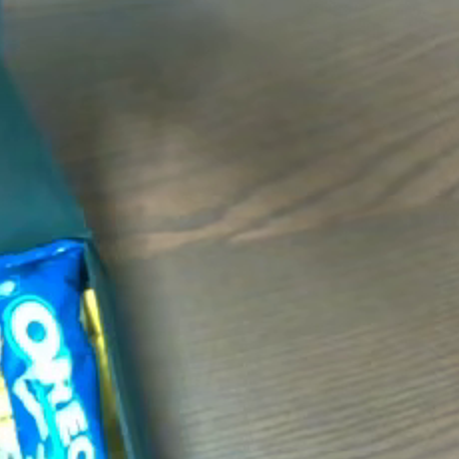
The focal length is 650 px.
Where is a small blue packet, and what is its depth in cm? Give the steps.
Location: (30, 280)
Endpoints: (10, 396), (97, 384)
Span in the image = sqrt((97 - 10)**2 + (396 - 384)**2) = 88 px
Actual span ~ 4.3 cm
Depth = focal length * actual span / span in the image = 650 * 4.3 / 88 = 31.8 cm
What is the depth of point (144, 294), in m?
0.412
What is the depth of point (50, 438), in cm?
31.2
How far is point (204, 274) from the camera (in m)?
0.416
